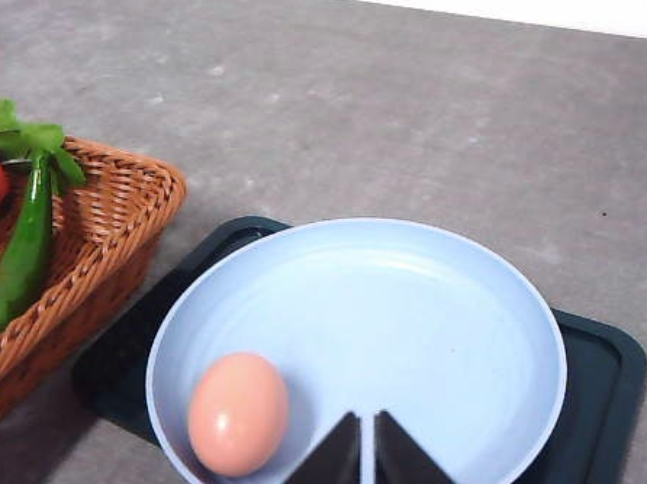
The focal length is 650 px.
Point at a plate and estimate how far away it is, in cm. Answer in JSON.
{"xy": [376, 315], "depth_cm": 36.3}
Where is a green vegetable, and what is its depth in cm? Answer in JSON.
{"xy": [12, 289], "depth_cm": 34.5}
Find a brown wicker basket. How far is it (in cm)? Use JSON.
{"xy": [54, 325], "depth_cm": 29.9}
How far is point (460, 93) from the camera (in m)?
0.566
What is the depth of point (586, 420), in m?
0.315
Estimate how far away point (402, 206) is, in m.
0.451
